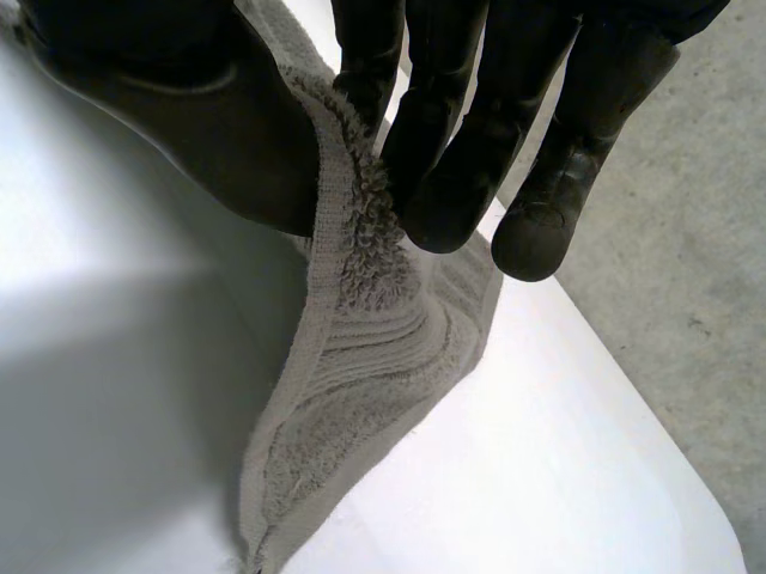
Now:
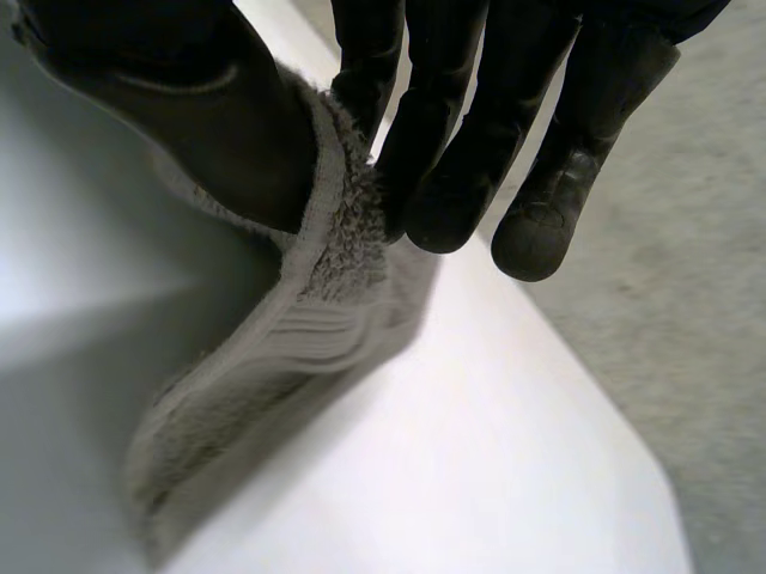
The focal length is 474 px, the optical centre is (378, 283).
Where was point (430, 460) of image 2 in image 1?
[492, 512]
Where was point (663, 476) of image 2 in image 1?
[731, 528]
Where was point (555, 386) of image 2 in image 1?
[617, 425]
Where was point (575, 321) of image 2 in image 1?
[638, 352]
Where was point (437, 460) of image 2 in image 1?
[499, 511]
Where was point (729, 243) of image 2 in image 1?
out of view
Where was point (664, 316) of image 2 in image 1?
[741, 355]
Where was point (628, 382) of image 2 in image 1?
[695, 422]
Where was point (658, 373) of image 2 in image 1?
[730, 416]
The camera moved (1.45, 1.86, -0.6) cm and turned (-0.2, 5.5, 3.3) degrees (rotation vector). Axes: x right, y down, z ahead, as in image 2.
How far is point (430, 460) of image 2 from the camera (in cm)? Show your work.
Match in image 1: (492, 512)
Lens distortion: small
Without the rotation = (492, 512) rotated by (0.2, -5.5, -3.3) degrees = (457, 500)
Disparity in y = 500 - 460 = 40 px
Pixels from centre = 500 - 283 = 217 px
Depth = (focal length * move down - pixels from centre * move ahead) / disparity = (474 * 1.86 - 217 * (-0.6)) / 40 = (881.64 - (-130.2)) / 40 = 1011.84 / 40 = 25.3 cm
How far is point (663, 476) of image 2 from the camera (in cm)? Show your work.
Match in image 1: (731, 528)
Lens distortion: small
Without the rotation = (731, 528) rotated by (0.2, -5.5, -3.3) degrees = (677, 492)
Disparity in y = 492 - 476 = 16 px
Pixels from centre = 492 - 283 = 209 px
Depth = (focal length * move down - pixels from centre * move ahead) / disparity = (474 * 1.86 - 209 * (-0.6)) / 16 = (881.64 - (-125.4)) / 16 = 1007.04 / 16 = 62.9 cm
